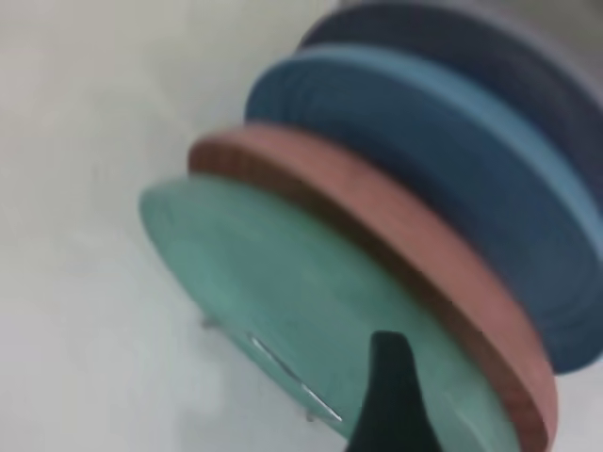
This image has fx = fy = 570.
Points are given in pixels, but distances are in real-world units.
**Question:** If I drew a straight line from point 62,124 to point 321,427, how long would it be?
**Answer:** 0.251 m.

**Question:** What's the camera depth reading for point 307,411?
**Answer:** 0.365 m.

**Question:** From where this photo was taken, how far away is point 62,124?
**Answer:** 0.362 m.

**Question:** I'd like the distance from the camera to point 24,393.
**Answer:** 0.333 m.

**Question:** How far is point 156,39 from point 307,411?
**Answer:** 0.264 m.

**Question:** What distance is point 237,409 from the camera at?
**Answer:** 0.358 m.

